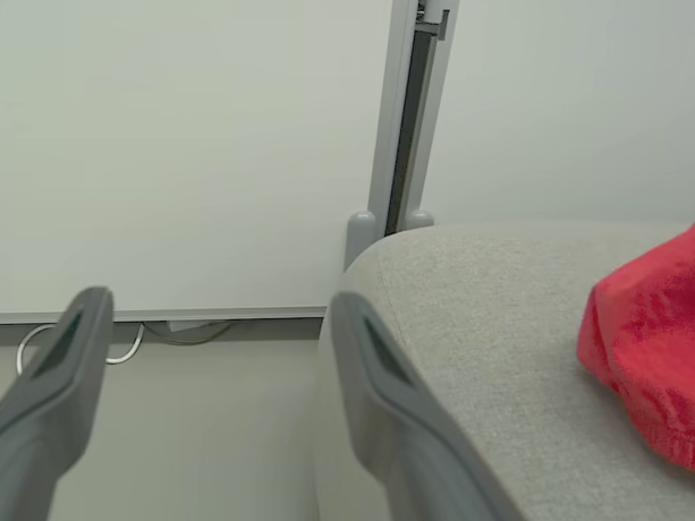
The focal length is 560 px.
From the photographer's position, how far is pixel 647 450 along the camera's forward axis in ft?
0.95

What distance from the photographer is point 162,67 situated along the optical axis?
64.4cm

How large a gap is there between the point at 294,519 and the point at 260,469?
0.263ft

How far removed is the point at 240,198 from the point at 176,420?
1.051 feet

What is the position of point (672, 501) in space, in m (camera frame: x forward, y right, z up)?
(0.266, 0.139, -0.105)

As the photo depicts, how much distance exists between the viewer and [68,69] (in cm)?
61.9

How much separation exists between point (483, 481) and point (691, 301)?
243 millimetres

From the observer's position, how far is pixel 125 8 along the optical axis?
0.60 metres

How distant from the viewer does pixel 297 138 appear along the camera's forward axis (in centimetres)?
72.6

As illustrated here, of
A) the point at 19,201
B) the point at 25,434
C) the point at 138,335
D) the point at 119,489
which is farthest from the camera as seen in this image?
the point at 138,335

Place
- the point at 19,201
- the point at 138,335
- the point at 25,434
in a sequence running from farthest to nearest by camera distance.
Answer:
the point at 138,335, the point at 19,201, the point at 25,434

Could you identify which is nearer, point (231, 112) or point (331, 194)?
point (231, 112)

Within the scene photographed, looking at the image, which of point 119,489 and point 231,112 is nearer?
point 119,489

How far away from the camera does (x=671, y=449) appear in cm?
26.7

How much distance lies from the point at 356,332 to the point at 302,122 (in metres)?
0.66

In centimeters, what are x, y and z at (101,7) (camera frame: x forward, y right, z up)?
(59.6, -28.0, 29.4)

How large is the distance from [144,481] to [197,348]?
0.27 metres

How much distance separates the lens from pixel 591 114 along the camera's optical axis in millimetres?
788

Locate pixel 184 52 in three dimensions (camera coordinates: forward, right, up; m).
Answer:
(0.642, -0.195, 0.251)

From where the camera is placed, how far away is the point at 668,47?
75.8 centimetres

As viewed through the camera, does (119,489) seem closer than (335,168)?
Yes

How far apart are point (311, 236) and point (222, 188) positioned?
14.7 centimetres

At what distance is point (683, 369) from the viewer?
0.883 feet
